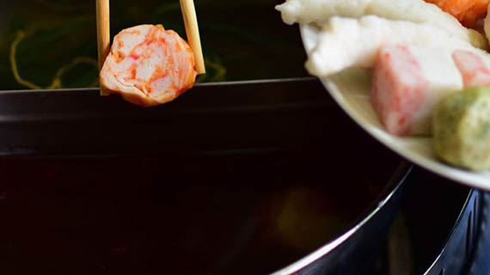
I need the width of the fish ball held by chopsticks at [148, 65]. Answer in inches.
1.3 in
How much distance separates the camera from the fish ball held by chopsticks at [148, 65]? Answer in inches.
14.8 in
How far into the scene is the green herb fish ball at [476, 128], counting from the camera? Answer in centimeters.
29.6 cm
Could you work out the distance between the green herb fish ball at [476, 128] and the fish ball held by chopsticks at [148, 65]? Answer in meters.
0.138 m
